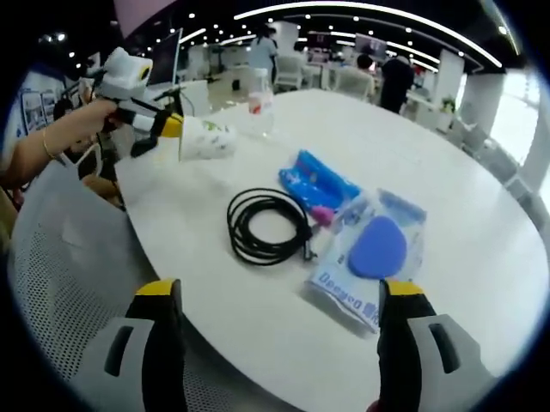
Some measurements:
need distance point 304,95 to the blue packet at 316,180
75.3 cm
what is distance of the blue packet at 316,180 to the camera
29.1 cm
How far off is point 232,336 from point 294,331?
6.4 cm
